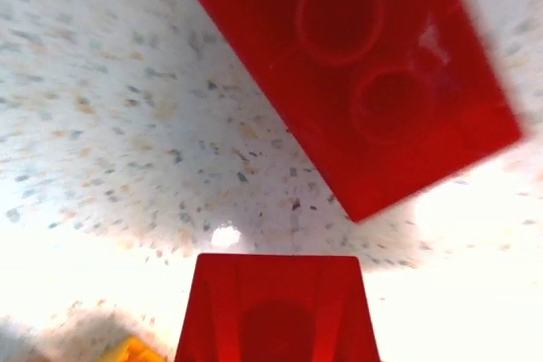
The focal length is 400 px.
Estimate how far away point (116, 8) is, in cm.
8.3
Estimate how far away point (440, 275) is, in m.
0.106
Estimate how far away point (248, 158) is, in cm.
9.7
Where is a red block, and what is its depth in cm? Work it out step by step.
Location: (376, 75)
Endpoints: (273, 105), (462, 9)
Size in the image = sqrt((462 - 273)^2 + (105 - 9)^2) = 212 px
Real size: about 3.0 cm
Depth = focal length * real size / size in the image = 400 * 3.0 / 212 = 5.7 cm
